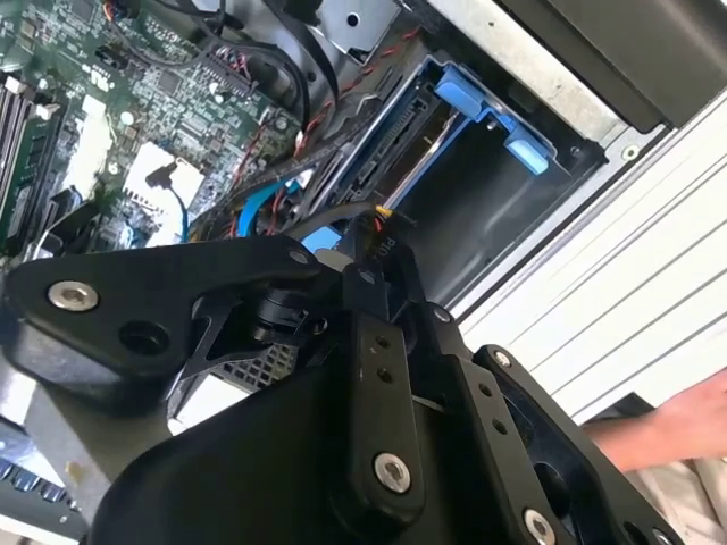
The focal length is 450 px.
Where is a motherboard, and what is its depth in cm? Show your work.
Pixel: (119, 116)
Endpoints: (39, 126), (299, 126)
Size in the image = 299 − 39 = 260 px
Real size ≈ 17.3 cm
Depth = focal length × real size / size in the image = 450 × 17.3 / 260 = 29.9 cm
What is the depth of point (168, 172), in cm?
31.5
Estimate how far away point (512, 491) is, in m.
0.070
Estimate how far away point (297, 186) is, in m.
0.257
